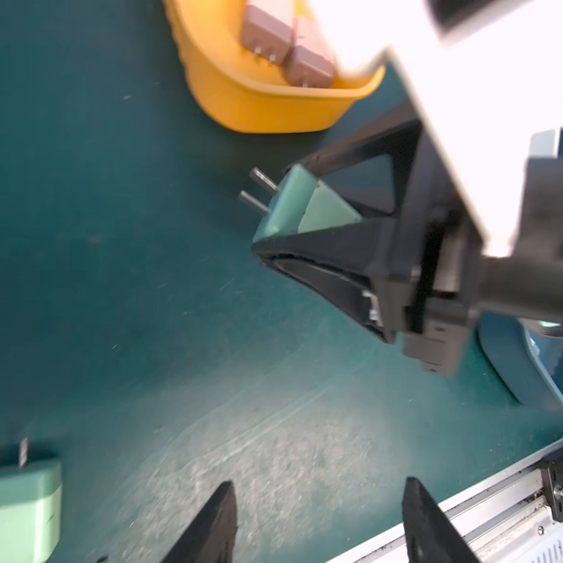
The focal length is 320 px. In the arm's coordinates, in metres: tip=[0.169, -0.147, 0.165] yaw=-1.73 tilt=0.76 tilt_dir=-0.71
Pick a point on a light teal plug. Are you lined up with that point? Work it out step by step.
Light teal plug: pixel (2, 511)
Spot straight below the gripper: (227, 401)
Gap right in the image ≈ -0.115 m
Gap up in the image ≈ -0.041 m
Image right, in the arm's axes = (cos(yaw), sin(yaw)) = (cos(-1.73), sin(-1.73)) = (-0.159, -0.987)
Image up, in the arm's axes = (-sin(yaw), cos(yaw)) = (0.987, -0.159)
Move = gap right × image right + gap up × image up = -0.115 × (-0.159, -0.987) + (-0.041) × (0.987, -0.159) = (-0.022, 0.120) m
New position = tip + move = (0.169, -0.147) + (-0.022, 0.120) = (0.147, -0.027) m
Length of the move = √((-0.022)² + 0.120²) = 0.122 m
Lined up (within 0.02 m)? 0.122 ≥ 0.02, so no
